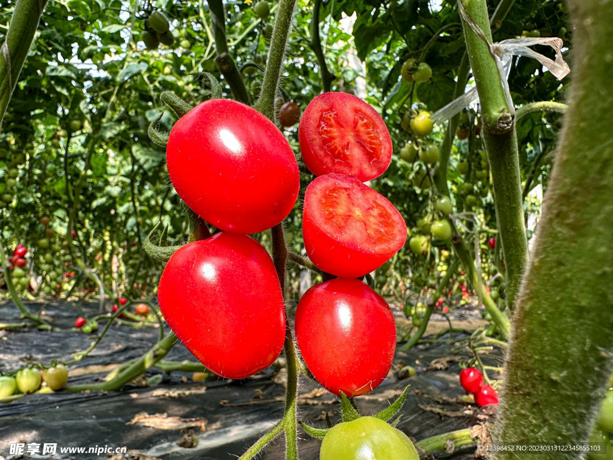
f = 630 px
1. i wonder if the halved tomato located at (350, 226) is wider than 0.6in
Yes
2. 0.74in of clearance, enough for the red tomato located at (225, 304)?
No
